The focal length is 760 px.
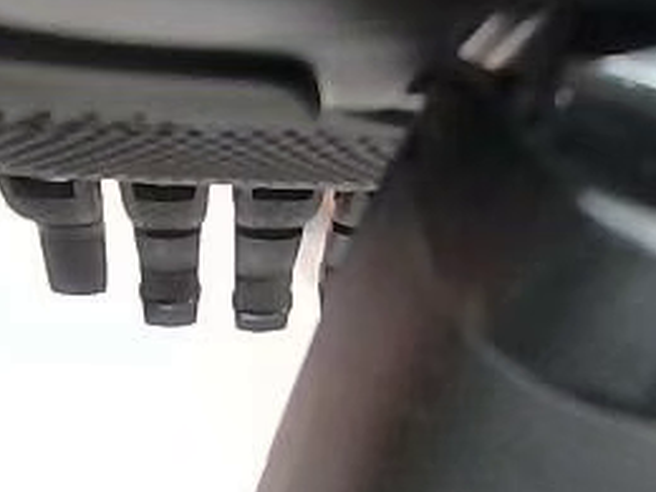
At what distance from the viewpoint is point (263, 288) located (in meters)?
0.17

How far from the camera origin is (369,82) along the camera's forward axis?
2.44 inches

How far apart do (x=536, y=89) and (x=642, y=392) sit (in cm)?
1.9

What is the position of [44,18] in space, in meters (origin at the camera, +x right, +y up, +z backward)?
(-0.020, 0.016, -0.054)

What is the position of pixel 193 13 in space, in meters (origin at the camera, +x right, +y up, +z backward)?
(-0.009, 0.015, -0.053)

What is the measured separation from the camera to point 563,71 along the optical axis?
52 mm

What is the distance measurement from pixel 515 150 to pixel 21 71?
3.7 centimetres

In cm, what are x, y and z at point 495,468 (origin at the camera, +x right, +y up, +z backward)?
(1.0, -1.3, -4.5)

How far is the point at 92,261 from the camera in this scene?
0.532 feet

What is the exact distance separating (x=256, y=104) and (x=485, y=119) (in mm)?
20

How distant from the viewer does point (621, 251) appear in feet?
0.15

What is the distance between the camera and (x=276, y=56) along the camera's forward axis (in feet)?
0.19

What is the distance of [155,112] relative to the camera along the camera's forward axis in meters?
0.07

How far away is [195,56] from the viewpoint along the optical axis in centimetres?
5.8

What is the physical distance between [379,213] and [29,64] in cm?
2.9

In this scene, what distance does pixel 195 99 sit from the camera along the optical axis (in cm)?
6.4

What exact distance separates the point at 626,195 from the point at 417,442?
0.02 metres
